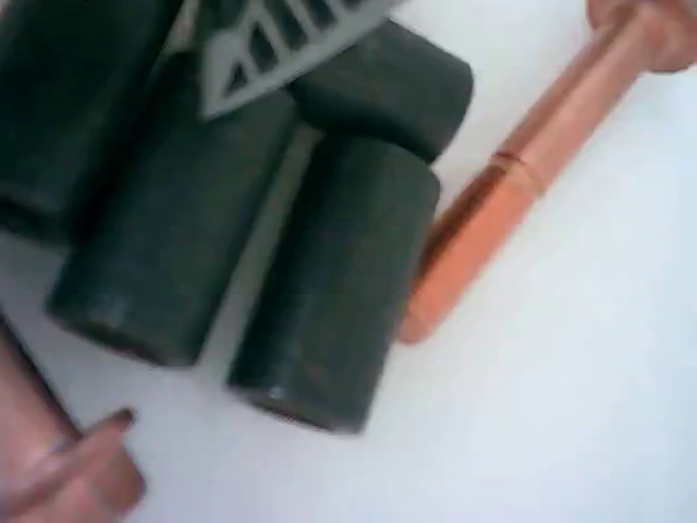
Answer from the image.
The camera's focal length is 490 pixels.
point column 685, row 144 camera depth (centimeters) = 12.8
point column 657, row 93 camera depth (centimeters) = 12.7
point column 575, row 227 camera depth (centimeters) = 13.4
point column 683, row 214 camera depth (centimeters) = 13.0
